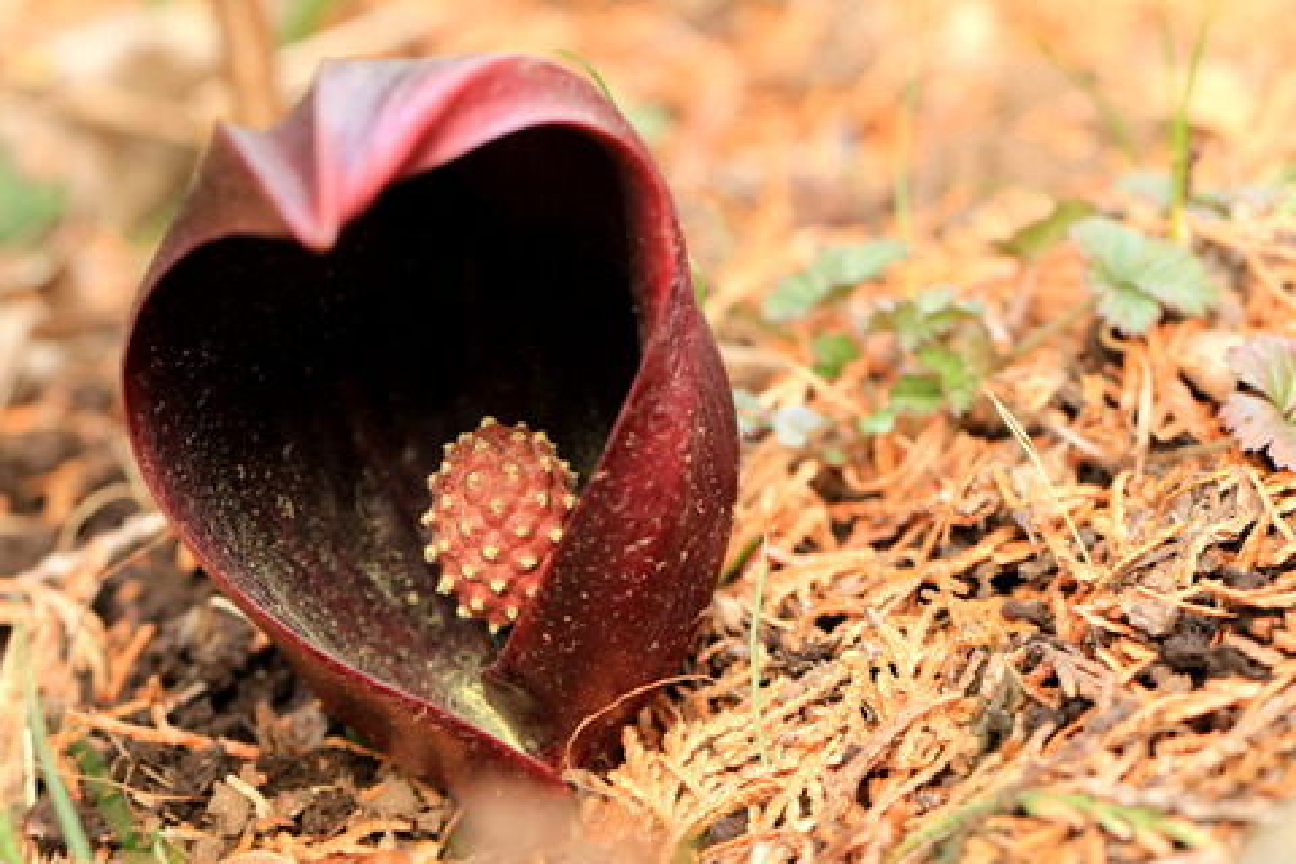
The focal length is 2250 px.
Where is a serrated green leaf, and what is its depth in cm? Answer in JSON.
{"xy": [830, 279], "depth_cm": 39.5}
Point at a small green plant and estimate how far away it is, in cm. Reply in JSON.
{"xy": [1140, 276], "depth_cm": 36.9}
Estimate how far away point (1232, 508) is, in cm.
33.0
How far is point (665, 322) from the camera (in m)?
0.300
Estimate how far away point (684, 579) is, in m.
0.317
